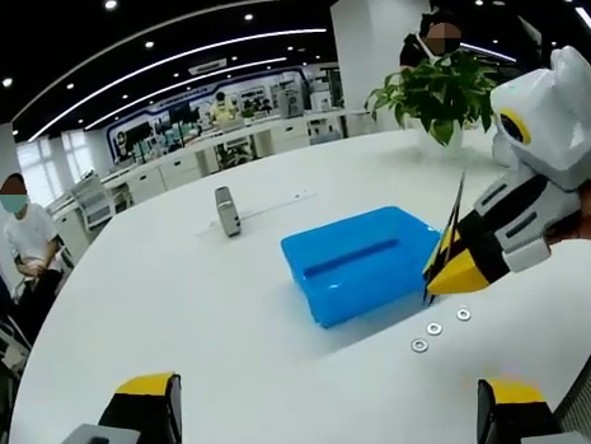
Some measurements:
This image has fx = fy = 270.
The point at 257,84 is at a depth of 478 cm.
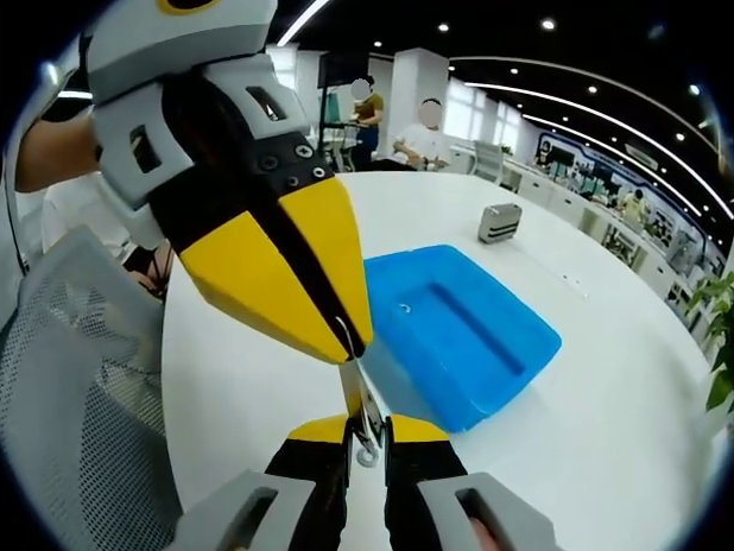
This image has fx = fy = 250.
The point at 542,127 is at a depth of 420 cm.
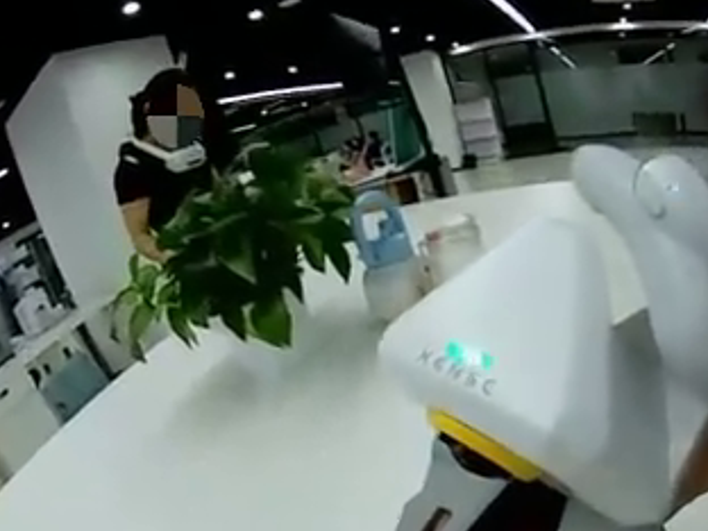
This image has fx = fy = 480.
The point at 631,128 is at a depth of 520 cm.
